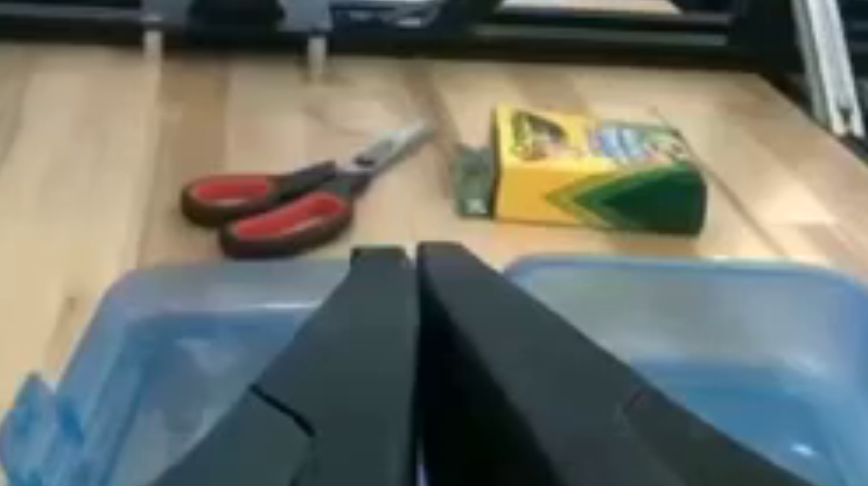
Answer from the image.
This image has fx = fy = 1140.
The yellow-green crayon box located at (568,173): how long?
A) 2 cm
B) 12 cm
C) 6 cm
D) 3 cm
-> B
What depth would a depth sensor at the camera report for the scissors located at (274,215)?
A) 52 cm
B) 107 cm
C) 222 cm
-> A
